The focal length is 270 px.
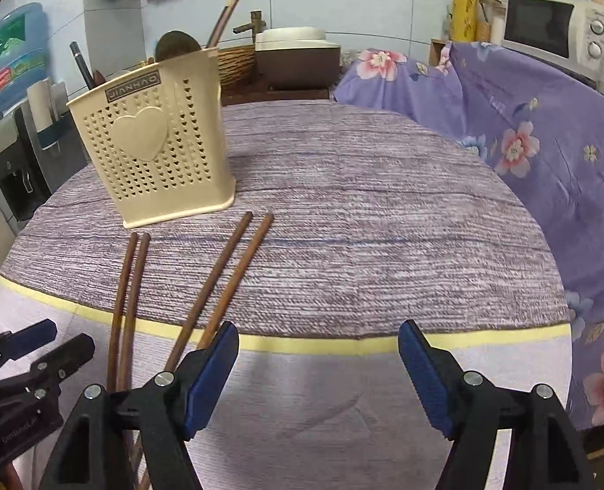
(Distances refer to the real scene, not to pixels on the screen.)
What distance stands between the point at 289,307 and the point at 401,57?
0.76 m

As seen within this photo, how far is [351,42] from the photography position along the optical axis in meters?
0.91

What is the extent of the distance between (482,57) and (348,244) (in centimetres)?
87.4

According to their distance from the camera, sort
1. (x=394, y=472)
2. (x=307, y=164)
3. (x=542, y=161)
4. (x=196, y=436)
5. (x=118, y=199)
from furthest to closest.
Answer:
(x=542, y=161), (x=307, y=164), (x=118, y=199), (x=196, y=436), (x=394, y=472)

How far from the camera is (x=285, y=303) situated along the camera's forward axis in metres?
0.18

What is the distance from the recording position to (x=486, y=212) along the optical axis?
23.5cm

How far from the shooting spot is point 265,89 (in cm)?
69.0

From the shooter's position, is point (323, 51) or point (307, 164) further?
point (323, 51)

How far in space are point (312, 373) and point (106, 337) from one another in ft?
0.53

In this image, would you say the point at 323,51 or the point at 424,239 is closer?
the point at 424,239

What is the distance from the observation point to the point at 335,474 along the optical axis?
0.327 ft

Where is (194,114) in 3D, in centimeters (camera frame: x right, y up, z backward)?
(-9.0, 10.7, -19.3)

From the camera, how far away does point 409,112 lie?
24.86 inches

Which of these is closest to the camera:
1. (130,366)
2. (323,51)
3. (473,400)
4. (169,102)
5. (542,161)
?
(473,400)

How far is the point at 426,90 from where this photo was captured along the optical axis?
2.028ft

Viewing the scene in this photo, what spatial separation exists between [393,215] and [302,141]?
7.70 inches

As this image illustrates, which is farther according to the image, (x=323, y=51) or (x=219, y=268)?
(x=323, y=51)

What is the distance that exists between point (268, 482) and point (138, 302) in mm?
163

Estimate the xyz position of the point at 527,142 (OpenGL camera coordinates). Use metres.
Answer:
(0.519, 0.246, -0.432)

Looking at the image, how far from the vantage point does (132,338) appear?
0.533ft

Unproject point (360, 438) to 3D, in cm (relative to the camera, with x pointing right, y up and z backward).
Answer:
(2.9, -10.2, -11.3)

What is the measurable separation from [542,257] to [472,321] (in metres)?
0.13

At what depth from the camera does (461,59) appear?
673 mm
